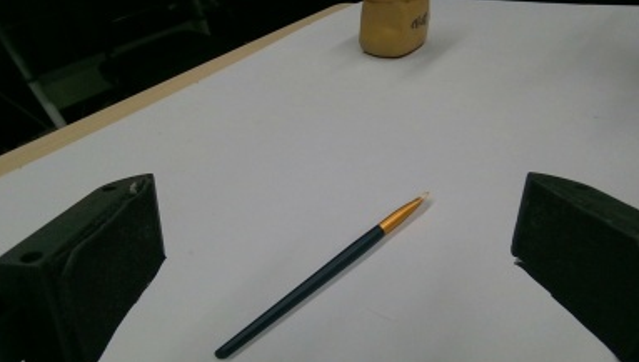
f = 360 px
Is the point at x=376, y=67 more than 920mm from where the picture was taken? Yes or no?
No.

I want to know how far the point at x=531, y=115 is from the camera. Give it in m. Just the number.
0.293

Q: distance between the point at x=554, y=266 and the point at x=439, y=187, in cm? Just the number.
16.0

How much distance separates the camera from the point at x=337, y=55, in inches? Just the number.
17.4

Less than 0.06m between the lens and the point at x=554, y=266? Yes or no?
No.

